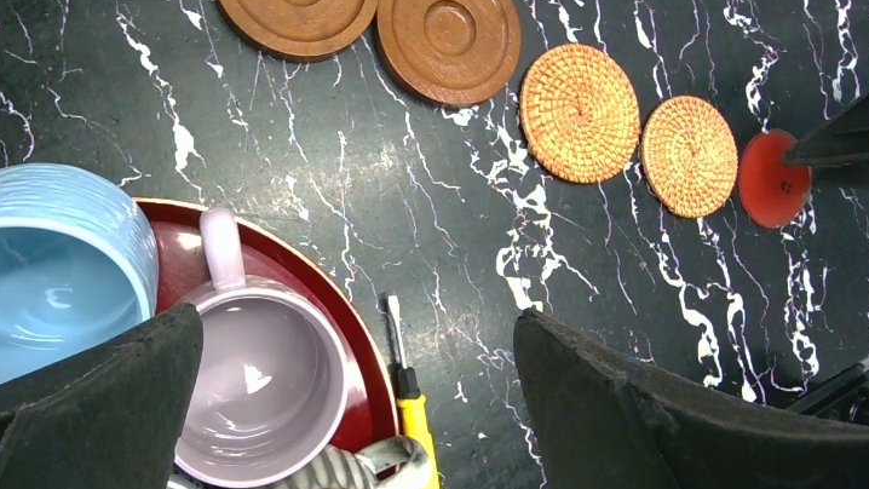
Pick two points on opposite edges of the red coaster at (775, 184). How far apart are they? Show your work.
Real size ≈ 8.6 cm
Opposite edges: (774, 131), (774, 228)
Apparent size = 228 - 131 = 97 px
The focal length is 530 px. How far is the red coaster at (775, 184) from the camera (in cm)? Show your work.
Distance = focal length · real size / apparent size = 530 · 8.6 / 97 = 47.0 cm
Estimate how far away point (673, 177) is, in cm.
41.7
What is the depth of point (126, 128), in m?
0.310
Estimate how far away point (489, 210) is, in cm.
37.6
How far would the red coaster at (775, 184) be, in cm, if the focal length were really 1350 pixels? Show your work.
Distance = focal length · real size / apparent size = 1350 · 8.6 / 97 = 119.7 cm
